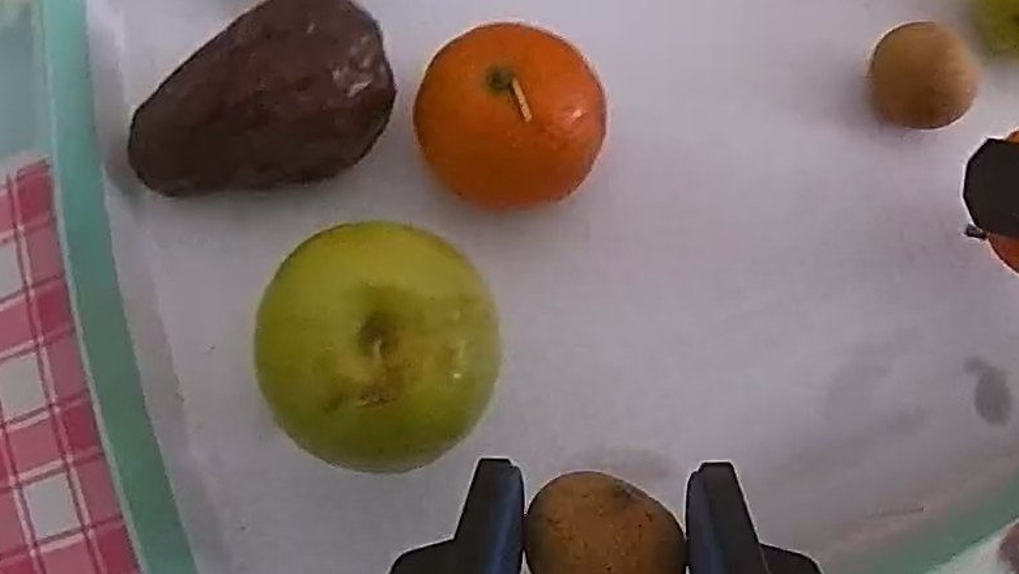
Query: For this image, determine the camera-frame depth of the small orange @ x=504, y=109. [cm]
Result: Depth: 13.8 cm.
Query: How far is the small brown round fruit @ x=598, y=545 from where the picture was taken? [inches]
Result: Close to 4.5 in.
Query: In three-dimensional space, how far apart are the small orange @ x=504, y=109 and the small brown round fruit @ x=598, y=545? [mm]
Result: They're about 75 mm apart.
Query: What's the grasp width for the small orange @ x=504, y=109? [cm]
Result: roughly 3.5 cm
